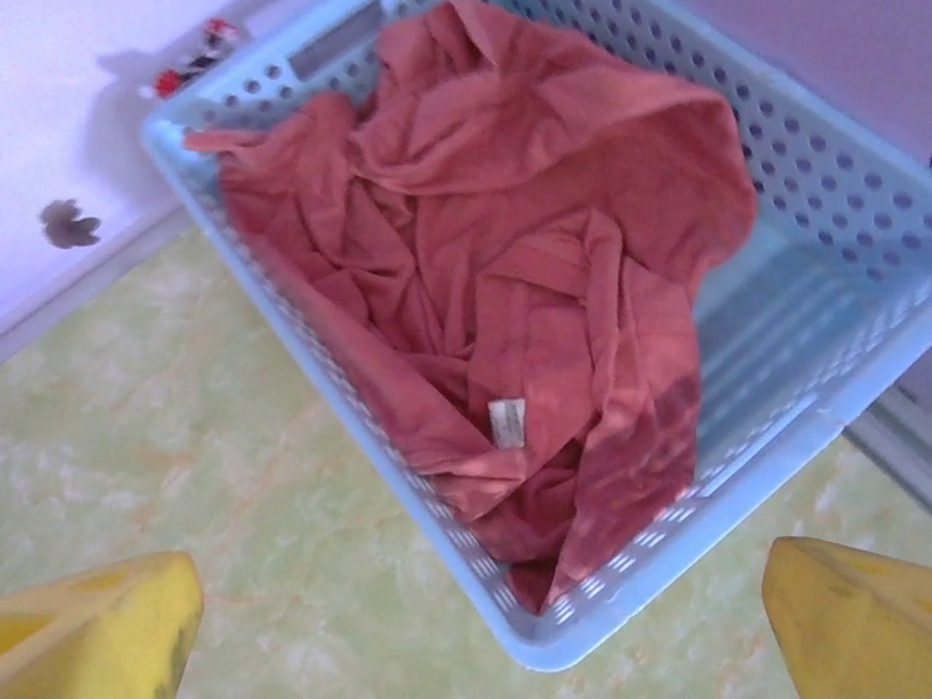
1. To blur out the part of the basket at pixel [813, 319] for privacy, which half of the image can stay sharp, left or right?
left
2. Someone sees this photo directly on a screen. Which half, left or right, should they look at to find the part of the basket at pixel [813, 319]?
right
